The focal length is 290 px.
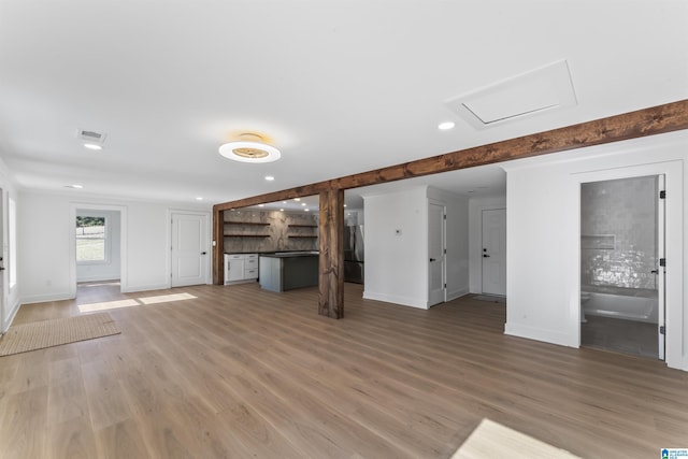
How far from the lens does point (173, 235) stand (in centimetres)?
797

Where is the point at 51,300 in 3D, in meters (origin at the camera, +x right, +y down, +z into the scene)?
(-6.28, 1.52, 6.15)

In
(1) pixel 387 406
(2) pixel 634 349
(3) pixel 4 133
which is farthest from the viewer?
(2) pixel 634 349

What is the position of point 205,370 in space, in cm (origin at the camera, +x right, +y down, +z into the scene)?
(-139, 141, 288)

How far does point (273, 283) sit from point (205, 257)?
2.63 meters

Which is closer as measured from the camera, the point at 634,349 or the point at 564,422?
the point at 564,422

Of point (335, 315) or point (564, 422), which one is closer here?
point (564, 422)

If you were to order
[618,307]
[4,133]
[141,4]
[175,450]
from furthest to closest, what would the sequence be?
[618,307]
[4,133]
[175,450]
[141,4]

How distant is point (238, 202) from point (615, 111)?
7.19 m

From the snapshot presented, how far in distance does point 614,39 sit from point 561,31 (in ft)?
1.01

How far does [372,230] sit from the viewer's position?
6457mm

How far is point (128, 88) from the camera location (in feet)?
6.31

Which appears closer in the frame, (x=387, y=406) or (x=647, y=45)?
(x=647, y=45)

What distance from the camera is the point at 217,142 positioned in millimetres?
3004

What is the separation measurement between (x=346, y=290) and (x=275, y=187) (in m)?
3.33

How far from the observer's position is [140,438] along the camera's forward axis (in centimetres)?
189

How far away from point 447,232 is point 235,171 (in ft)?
14.3

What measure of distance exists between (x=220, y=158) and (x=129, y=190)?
394 cm

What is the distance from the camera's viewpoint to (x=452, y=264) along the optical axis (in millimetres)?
6289

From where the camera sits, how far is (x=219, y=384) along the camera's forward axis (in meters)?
2.61

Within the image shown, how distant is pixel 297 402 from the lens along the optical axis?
2.32 metres

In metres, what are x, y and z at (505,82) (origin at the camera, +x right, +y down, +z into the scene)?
(1.04, -0.94, 1.84)

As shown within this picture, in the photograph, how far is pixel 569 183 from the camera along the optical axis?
3.58 m
